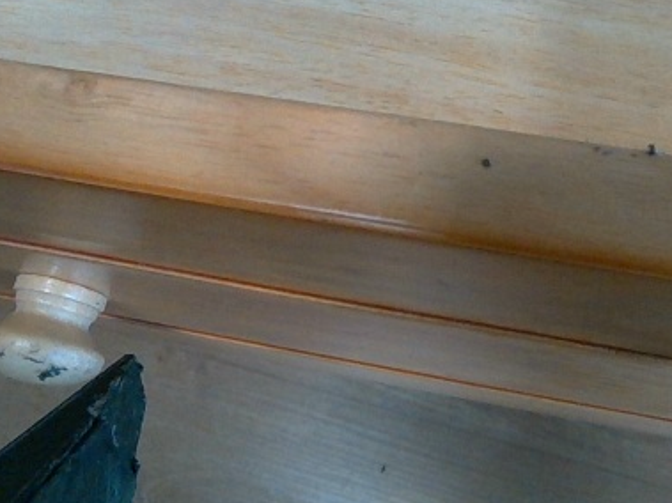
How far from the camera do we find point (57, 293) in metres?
0.128

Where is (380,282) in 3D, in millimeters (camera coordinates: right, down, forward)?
(6, 4, 92)

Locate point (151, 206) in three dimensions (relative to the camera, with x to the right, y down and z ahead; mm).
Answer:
(-21, -5, 82)

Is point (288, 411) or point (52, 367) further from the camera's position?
point (288, 411)

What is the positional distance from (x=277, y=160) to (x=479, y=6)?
145 millimetres

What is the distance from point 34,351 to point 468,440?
0.366m

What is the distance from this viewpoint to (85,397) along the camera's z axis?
91 mm

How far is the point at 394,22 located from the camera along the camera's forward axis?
199 mm

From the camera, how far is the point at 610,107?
0.613 feet

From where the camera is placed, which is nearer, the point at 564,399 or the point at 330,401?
the point at 564,399

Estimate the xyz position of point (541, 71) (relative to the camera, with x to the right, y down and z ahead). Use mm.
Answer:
(57, -50, 192)

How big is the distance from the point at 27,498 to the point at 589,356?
79mm

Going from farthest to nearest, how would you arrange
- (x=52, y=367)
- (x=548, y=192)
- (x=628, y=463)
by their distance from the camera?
(x=628, y=463) → (x=52, y=367) → (x=548, y=192)

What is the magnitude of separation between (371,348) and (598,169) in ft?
0.216

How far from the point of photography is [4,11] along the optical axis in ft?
0.663

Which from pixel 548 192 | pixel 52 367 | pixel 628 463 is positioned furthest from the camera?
pixel 628 463

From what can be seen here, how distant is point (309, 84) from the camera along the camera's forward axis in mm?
193

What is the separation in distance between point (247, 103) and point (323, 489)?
0.401 m

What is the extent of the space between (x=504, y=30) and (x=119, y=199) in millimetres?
148

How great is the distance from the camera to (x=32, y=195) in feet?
0.287

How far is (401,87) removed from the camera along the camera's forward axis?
0.192 m

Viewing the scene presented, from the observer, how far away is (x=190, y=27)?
0.656 feet
